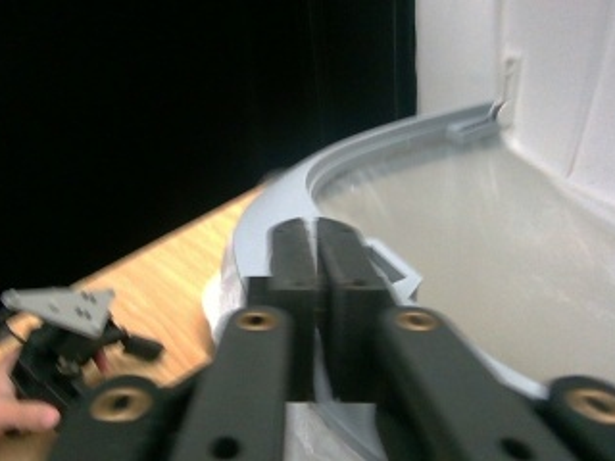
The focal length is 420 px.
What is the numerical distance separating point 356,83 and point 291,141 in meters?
0.35

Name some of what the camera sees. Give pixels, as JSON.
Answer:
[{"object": "small latch", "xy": [394, 271]}]

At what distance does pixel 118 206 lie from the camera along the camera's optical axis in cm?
126.6

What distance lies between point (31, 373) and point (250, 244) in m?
0.28

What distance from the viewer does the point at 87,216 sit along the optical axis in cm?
120.6

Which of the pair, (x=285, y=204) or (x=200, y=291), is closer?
(x=285, y=204)

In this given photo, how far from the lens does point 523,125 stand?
0.23m

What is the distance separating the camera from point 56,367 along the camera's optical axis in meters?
0.32

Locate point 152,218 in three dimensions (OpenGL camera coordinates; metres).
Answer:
(-0.523, 0.042, -1.373)

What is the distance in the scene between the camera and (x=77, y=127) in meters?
1.10

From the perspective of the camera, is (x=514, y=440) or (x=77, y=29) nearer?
(x=514, y=440)

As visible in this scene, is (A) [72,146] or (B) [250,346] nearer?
(B) [250,346]

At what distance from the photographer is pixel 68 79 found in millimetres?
1041

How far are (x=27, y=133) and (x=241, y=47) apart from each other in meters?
0.72

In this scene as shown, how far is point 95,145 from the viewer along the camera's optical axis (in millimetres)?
1148

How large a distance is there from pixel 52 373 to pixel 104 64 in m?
1.02

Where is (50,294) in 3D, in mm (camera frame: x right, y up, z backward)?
(-201, -50, -311)

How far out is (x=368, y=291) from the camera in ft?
0.26
